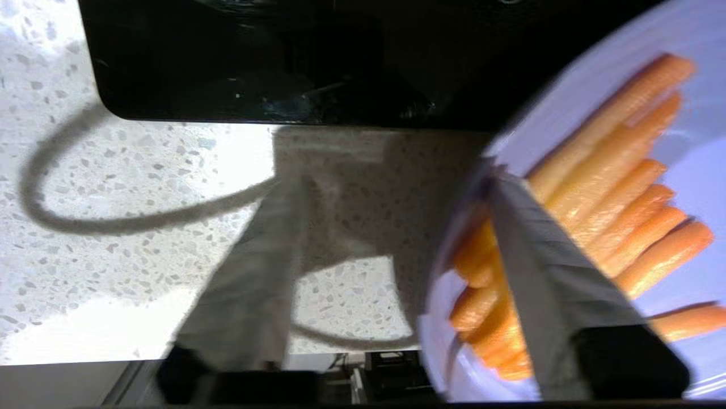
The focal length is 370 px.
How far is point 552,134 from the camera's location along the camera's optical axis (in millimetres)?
126

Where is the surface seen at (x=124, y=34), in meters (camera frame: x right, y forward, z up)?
(-0.075, 0.115, 0.055)

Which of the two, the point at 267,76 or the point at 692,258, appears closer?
the point at 267,76

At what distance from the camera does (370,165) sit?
14.1cm

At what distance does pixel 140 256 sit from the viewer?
146mm

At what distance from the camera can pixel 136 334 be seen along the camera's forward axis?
160mm

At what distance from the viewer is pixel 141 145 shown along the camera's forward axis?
5.15 inches

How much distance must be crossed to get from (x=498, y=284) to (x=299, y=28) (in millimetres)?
111

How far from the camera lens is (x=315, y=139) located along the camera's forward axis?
13.6 cm

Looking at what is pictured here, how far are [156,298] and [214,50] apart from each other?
0.10m

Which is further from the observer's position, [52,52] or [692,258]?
[692,258]

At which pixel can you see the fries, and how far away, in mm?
[619,187], 134 mm

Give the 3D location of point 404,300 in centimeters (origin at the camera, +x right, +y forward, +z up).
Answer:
(1.8, 16.6, -4.1)

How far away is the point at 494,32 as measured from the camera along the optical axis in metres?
0.12

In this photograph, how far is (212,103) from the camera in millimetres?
125

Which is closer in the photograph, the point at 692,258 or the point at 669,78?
the point at 669,78

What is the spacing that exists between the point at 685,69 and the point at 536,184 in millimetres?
61

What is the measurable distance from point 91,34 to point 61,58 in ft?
0.05
